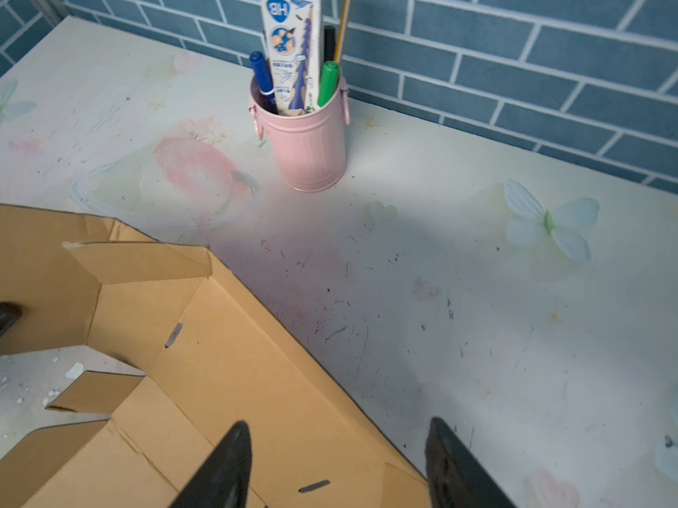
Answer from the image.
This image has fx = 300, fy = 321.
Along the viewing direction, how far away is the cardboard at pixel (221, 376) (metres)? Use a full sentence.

The z-distance from the camera to the cardboard at pixel (221, 376) is 0.21 m.

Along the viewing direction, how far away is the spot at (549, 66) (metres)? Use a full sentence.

The z-distance from the camera to the spot at (549, 66) is 0.33 m.

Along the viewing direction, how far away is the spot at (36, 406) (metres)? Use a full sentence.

The z-distance from the camera to the spot at (36, 406) is 0.32 m.

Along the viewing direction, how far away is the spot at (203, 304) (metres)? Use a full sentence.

The z-distance from the camera to the spot at (203, 304) is 0.19 m.

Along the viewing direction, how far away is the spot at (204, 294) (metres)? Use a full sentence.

The z-distance from the camera to the spot at (204, 294) is 0.18 m.

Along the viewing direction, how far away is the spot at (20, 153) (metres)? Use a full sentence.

The z-distance from the camera to the spot at (20, 153) is 0.47 m.

